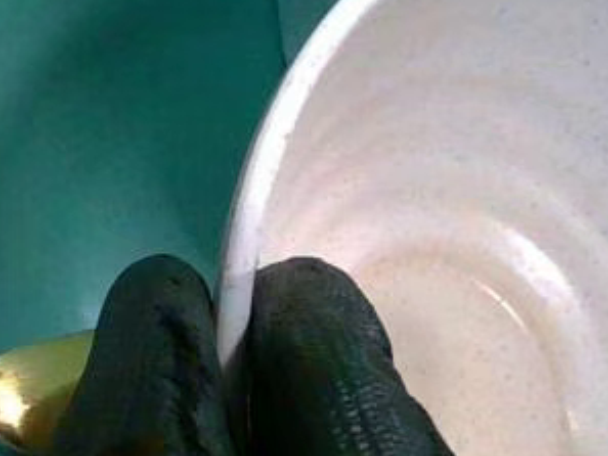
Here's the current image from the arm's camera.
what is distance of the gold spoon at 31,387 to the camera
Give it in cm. 13 cm
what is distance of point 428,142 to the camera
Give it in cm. 15 cm
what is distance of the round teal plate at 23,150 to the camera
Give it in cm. 15 cm
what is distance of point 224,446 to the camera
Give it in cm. 7 cm
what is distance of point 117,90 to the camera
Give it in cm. 17 cm
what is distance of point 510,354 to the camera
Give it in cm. 16 cm
